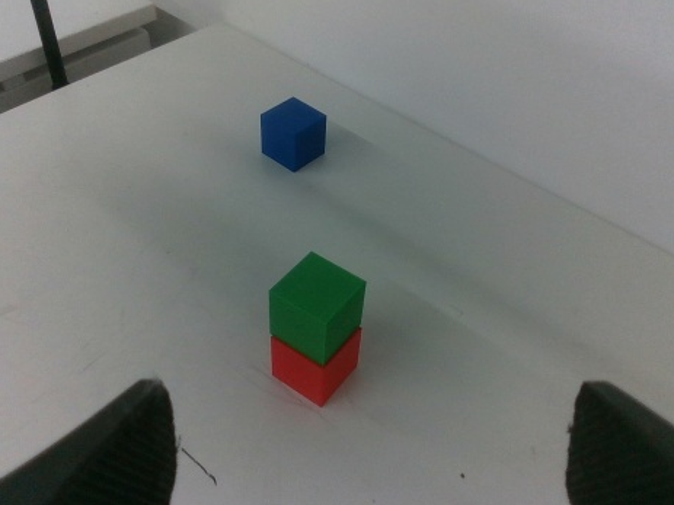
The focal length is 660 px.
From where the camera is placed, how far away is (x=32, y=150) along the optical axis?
70.2 centimetres

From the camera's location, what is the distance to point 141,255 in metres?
0.607

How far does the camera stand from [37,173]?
0.678 m

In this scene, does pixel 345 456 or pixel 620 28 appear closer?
pixel 345 456

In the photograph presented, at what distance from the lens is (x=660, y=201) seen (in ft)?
2.118

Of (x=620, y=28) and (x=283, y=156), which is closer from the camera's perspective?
(x=620, y=28)

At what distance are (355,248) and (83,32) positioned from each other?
545 millimetres

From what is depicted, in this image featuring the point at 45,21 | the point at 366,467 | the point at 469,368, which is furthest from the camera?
the point at 45,21

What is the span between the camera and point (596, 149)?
0.661m

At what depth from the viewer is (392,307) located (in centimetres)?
58.6

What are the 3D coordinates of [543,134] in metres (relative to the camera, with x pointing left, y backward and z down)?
(-0.216, -0.690, -0.123)

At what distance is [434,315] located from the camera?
58.3 cm

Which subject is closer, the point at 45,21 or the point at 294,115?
the point at 294,115

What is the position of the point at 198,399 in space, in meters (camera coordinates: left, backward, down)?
(0.106, -0.505, 0.113)

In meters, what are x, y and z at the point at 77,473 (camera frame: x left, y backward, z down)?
(0.032, -0.082, 0.028)

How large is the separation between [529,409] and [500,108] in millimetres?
337

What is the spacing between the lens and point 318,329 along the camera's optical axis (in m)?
0.453

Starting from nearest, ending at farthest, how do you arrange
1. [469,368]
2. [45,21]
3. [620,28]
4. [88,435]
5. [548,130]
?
[88,435] → [469,368] → [620,28] → [548,130] → [45,21]

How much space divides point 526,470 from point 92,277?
1.294 ft

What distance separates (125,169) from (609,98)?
19.15 inches

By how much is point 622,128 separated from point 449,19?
0.209 m

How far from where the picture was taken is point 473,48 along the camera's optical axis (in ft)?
2.270

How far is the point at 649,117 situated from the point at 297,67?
44.0cm
